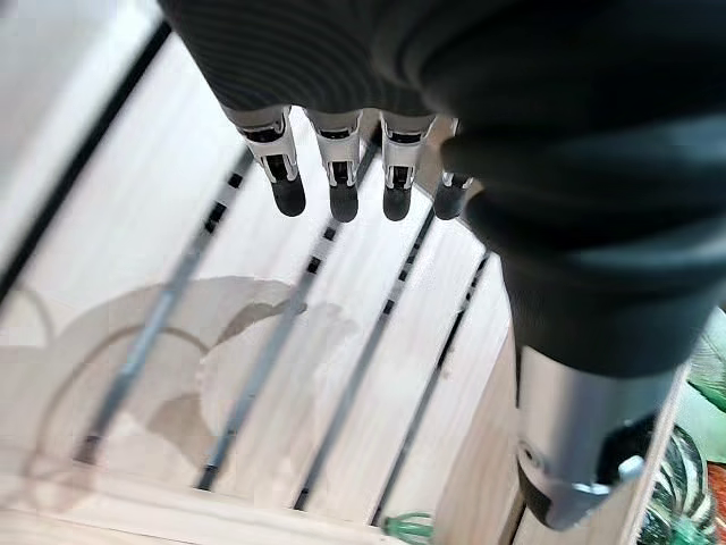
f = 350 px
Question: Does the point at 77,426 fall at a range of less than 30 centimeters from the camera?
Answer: Yes.

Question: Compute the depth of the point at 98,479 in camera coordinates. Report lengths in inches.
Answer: Estimated at 8.0 inches.

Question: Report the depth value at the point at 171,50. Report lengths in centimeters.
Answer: The point at 171,50 sits about 21.6 centimeters away.

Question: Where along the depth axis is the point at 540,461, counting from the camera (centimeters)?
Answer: Estimated at 7.4 centimeters.

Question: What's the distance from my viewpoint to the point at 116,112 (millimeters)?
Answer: The depth is 207 millimeters.

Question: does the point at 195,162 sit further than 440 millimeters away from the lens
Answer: No.

